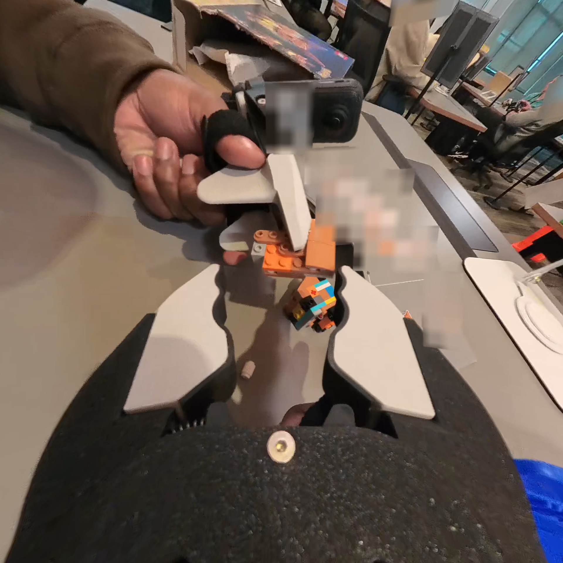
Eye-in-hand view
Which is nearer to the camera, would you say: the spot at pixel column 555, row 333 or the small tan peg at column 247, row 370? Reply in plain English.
That would be the small tan peg at column 247, row 370.
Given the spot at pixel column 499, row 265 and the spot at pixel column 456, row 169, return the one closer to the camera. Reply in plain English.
The spot at pixel column 499, row 265 is nearer.
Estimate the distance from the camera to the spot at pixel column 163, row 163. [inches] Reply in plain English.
That's 6.3 inches.
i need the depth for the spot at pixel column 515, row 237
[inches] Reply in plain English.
109.4 inches.
